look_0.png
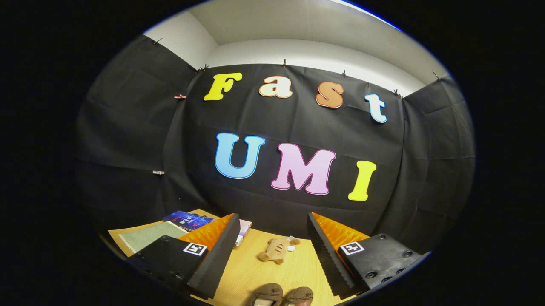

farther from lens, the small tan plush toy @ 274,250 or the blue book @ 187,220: The blue book
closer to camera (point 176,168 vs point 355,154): Point 355,154
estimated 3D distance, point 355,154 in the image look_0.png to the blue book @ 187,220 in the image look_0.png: 108.7 centimeters
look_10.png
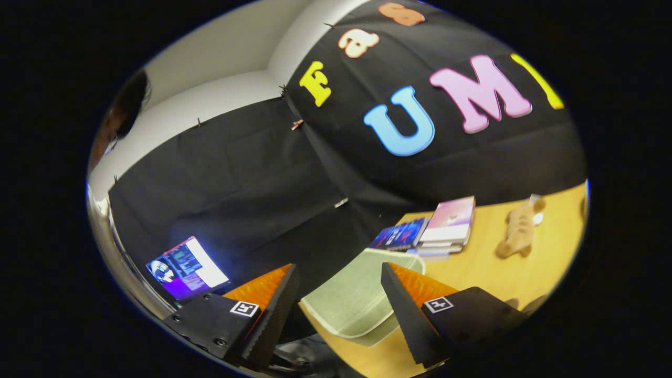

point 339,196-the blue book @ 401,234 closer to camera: The blue book @ 401,234
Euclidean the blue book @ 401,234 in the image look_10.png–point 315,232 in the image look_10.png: 60.0 centimeters
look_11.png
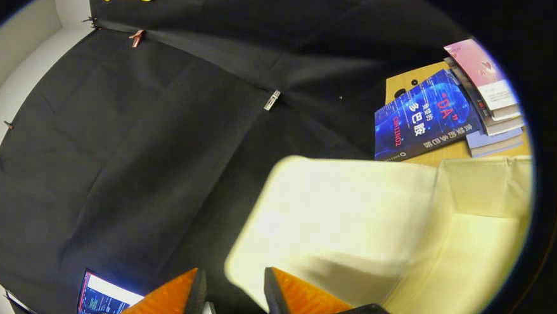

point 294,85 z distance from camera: 82.6 centimeters
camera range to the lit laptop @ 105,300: 32.4 centimeters
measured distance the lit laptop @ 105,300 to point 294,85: 116.8 centimeters
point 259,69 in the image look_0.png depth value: 93.0 centimeters
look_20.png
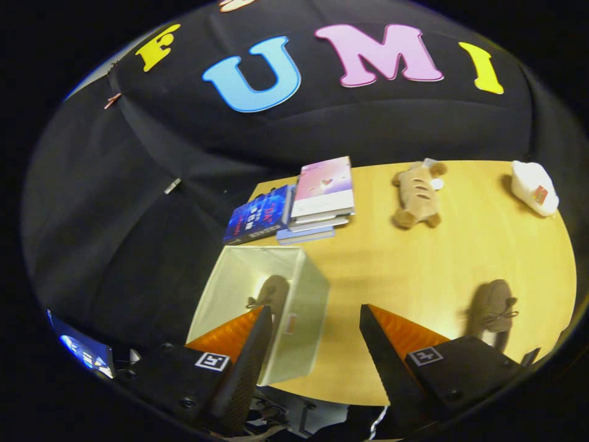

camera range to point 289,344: 24.8 centimeters
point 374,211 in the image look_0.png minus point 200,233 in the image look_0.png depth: 66.9 centimeters
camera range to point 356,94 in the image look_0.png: 80.1 centimeters
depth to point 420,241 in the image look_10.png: 50.7 centimeters
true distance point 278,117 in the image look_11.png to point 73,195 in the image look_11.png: 86.0 centimeters
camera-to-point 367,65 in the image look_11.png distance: 64.1 centimeters
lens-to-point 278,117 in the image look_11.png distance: 85.1 centimeters
